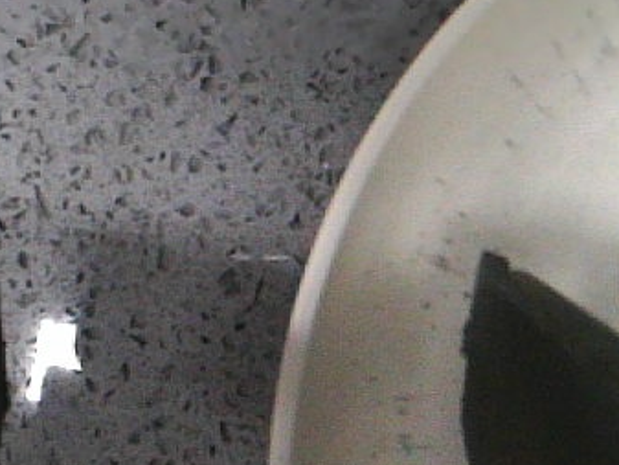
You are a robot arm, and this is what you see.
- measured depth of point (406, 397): 6 inches
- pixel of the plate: (592, 221)
